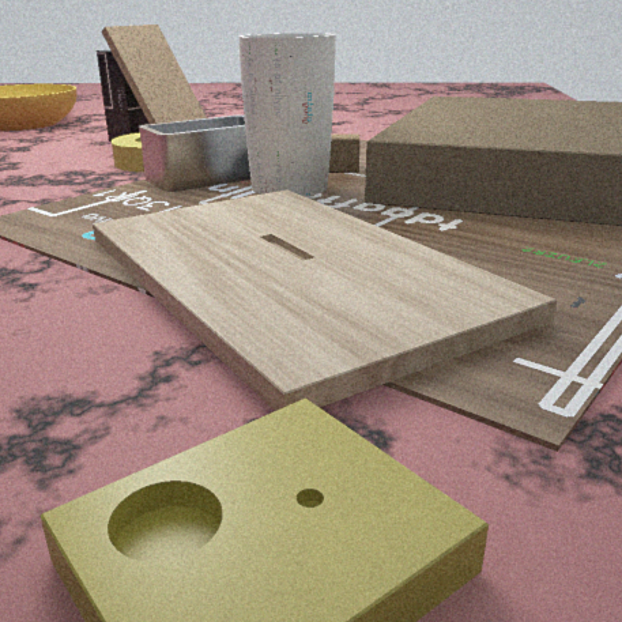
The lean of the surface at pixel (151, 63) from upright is 32°.
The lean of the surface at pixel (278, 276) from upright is 90°.
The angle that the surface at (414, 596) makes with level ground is 90°.
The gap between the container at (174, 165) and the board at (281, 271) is 0.07 m.
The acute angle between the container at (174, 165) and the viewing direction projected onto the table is 57°.
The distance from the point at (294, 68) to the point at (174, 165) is 0.10 m.
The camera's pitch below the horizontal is 25°.
